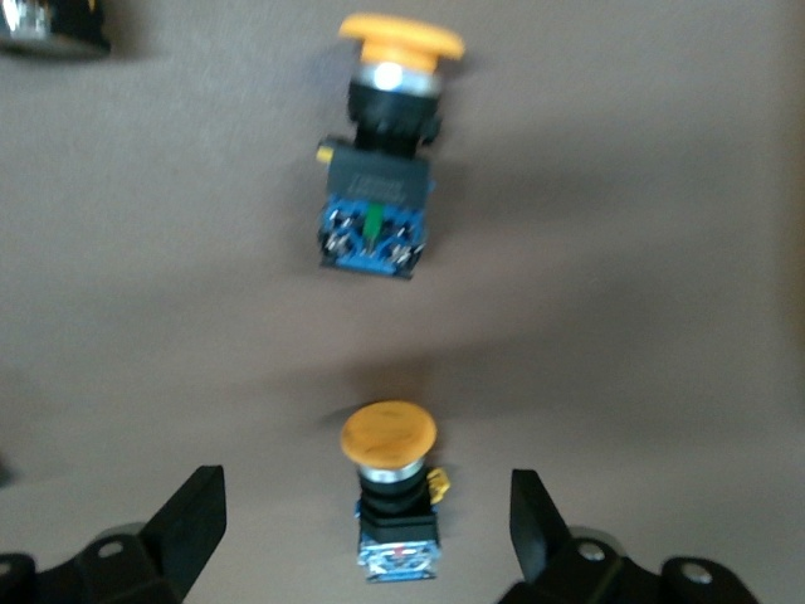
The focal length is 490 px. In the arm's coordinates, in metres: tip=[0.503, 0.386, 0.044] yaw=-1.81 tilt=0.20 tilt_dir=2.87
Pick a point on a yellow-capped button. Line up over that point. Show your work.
Yellow-capped button: at (390, 485)
Where the gripper would land: (378, 428)
Gap right in the picture ~ 0.004 m
Gap up in the picture ~ -0.023 m
Picture right, in the arm's axes = (cos(yaw), sin(yaw)) = (cos(-1.81), sin(-1.81)) = (-0.237, -0.972)
Picture up, in the arm's axes = (-sin(yaw), cos(yaw)) = (0.972, -0.237)
Move = gap right * picture right + gap up * picture up = 0.004 * (-0.237, -0.972) + (-0.023) * (0.972, -0.237) = (-0.023, 0.002) m
Goal = tip + move = (0.503, 0.386) + (-0.023, 0.002) = (0.480, 0.388) m
Distance to move = sqrt((-0.023)**2 + 0.002**2) = 0.023 m
Lined up before the move (within 0.02 m)? 0.023 >= 0.02, so no
